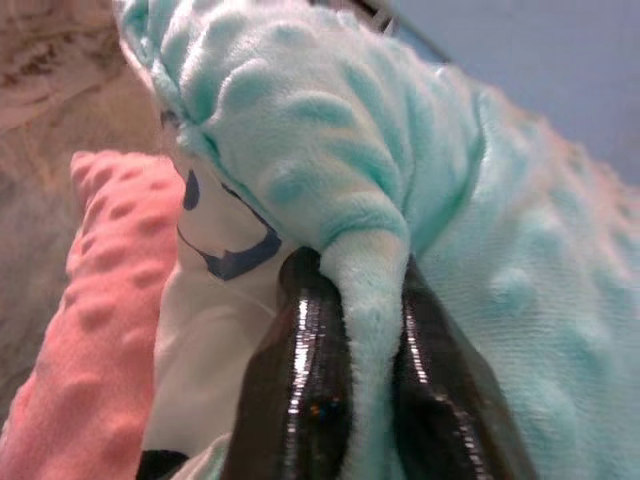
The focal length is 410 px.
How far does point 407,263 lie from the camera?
0.253 ft

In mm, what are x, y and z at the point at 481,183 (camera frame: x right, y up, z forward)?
(46, 16, 119)

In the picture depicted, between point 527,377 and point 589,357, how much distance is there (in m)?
0.01

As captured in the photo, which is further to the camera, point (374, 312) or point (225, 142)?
point (225, 142)

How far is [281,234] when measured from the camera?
0.301ft

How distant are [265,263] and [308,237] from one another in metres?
0.03

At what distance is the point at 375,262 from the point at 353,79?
5.0cm

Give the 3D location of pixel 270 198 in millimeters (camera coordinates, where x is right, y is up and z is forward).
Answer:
(-12, 9, 88)

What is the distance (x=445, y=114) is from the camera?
0.12 metres

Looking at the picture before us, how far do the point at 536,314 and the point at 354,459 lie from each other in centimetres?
5.8

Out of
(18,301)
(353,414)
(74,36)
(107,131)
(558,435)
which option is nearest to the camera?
(353,414)

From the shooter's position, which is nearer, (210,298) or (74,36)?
(210,298)

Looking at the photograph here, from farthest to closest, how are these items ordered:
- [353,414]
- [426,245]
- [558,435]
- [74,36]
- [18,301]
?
1. [74,36]
2. [18,301]
3. [426,245]
4. [558,435]
5. [353,414]

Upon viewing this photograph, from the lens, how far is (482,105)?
144mm

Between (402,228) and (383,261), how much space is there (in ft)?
0.04

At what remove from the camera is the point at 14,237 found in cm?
49.3

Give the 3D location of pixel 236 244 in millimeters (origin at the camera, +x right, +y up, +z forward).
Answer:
(-25, -2, 115)

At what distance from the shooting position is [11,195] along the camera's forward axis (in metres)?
0.52

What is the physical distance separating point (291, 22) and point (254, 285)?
0.07 metres

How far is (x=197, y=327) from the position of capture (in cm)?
13.4

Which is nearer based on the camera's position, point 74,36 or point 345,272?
point 345,272

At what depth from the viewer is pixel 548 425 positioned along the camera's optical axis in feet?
0.27

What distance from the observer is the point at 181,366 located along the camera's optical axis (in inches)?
5.04
